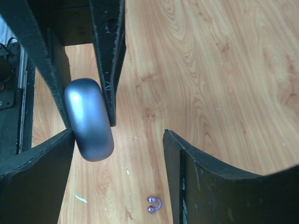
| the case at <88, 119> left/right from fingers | Left: 18 mm. |
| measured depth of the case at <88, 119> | 135 mm. |
